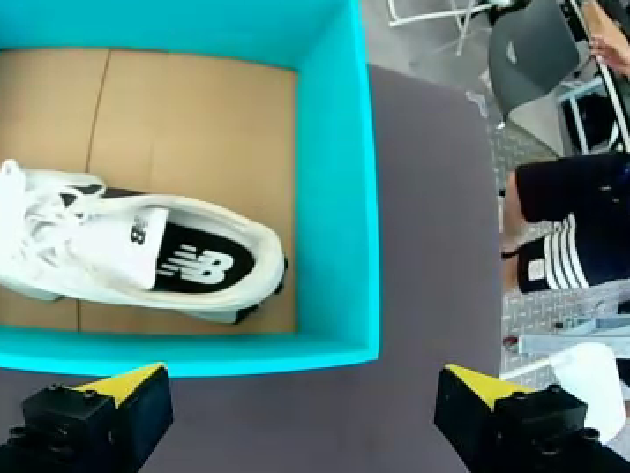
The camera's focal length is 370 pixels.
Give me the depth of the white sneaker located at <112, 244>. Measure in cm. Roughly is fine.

The white sneaker located at <112, 244> sits about 22 cm away.

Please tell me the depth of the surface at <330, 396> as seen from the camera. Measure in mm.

That's 364 mm.

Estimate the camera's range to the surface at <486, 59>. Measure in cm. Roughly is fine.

Estimated at 183 cm.

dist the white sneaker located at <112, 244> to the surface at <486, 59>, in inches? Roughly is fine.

Around 88 in, point to point.

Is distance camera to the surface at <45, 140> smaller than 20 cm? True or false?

false

